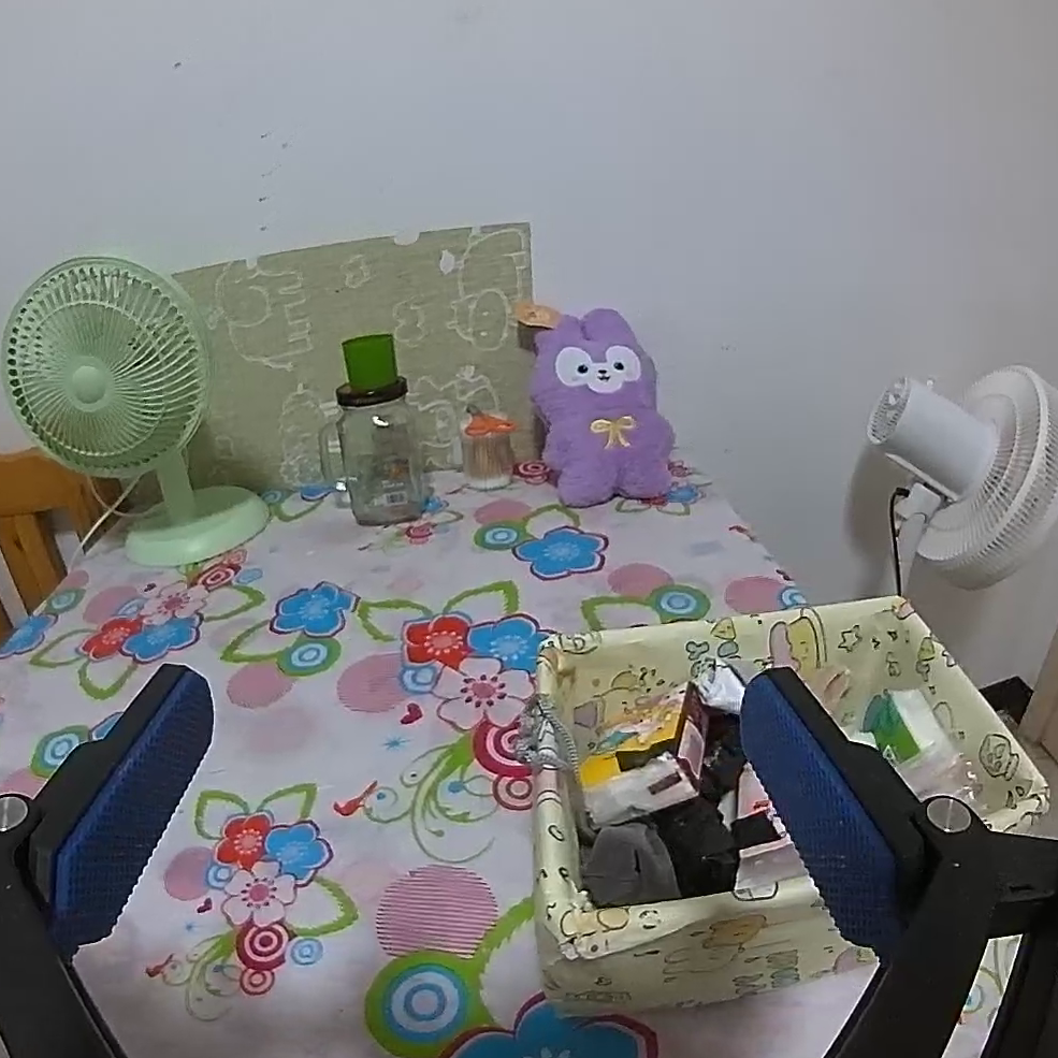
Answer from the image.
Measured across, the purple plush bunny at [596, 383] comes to 12 cm.
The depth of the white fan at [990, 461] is 61 cm.
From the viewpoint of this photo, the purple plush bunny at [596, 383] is 67 cm away.
